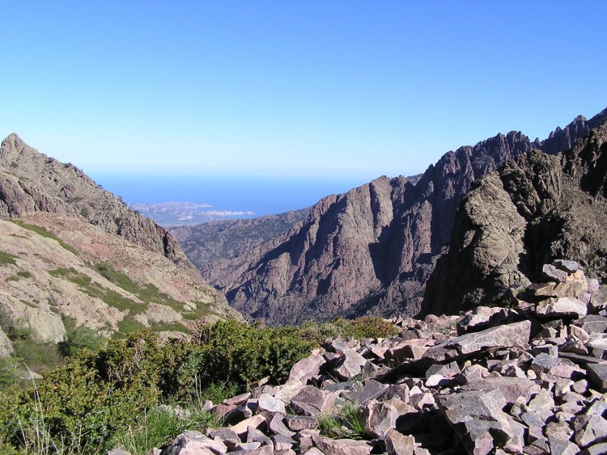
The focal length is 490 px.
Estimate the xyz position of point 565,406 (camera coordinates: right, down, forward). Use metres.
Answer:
(3.60, 2.46, 6.71)

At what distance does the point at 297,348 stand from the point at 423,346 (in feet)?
9.95

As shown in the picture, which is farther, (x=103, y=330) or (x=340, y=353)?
(x=103, y=330)

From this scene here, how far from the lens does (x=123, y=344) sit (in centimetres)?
1306

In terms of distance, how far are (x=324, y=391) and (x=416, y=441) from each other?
89.4 inches

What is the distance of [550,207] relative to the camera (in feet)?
159

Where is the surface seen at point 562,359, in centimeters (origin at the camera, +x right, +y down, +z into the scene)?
(449, 229, 847)

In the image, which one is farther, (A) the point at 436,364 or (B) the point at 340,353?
(B) the point at 340,353

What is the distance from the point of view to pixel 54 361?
4772cm

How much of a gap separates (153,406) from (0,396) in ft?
10.6

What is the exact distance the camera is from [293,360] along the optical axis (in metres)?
11.8

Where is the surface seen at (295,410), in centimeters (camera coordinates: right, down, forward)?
(-13, 315, 838)

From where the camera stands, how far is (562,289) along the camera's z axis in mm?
12648

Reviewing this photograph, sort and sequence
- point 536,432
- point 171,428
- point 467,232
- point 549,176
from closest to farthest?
point 536,432, point 171,428, point 467,232, point 549,176

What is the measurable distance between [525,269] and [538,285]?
28372mm

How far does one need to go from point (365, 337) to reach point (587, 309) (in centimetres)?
738

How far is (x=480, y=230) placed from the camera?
41.2m

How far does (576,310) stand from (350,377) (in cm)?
529

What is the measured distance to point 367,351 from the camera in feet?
39.9

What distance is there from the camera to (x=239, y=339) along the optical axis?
13.2 metres

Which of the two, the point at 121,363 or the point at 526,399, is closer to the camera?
the point at 526,399

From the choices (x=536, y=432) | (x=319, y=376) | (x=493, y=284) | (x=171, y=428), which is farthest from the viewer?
(x=493, y=284)

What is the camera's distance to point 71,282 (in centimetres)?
6894
